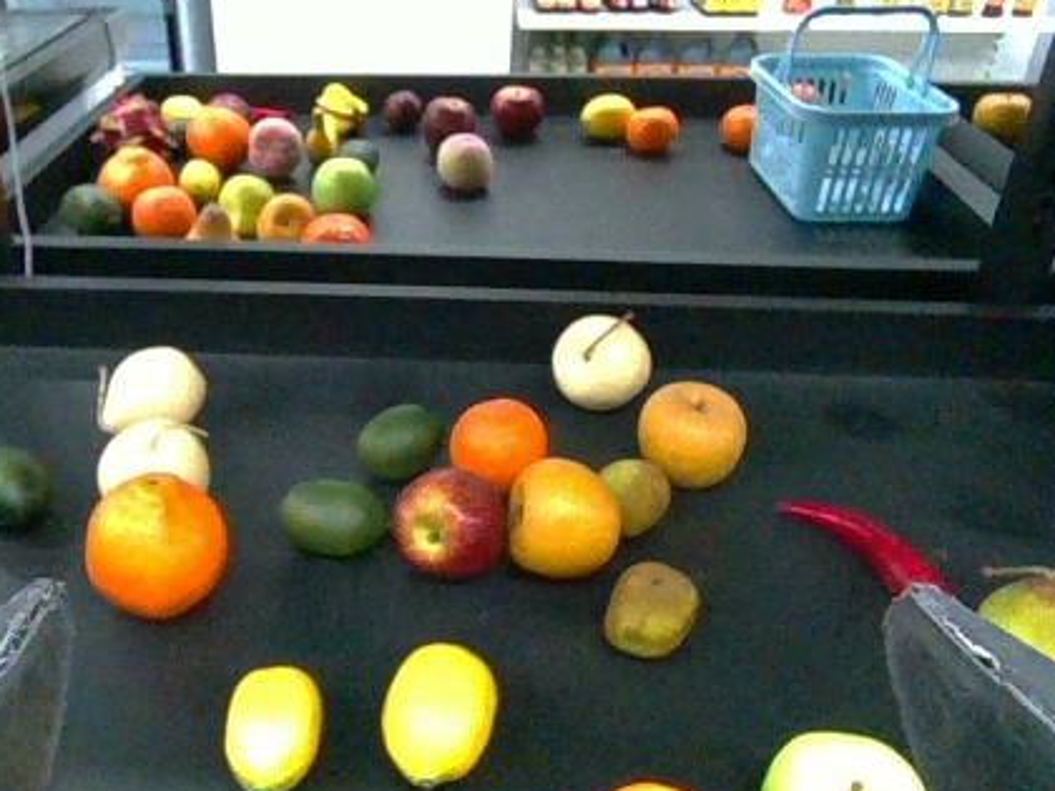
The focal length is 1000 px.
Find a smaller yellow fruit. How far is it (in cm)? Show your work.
Location: (277, 726)
Endpoints: (224, 733), (322, 733)
Size in the image = 322 - 224 = 98 px
Physical size: about 5.7 cm
Depth = focal length * physical size / size in the image = 1000 * 5.7 / 98 = 58.2 cm
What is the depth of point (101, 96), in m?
1.757
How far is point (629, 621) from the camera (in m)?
0.658
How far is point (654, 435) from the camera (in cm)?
83.1
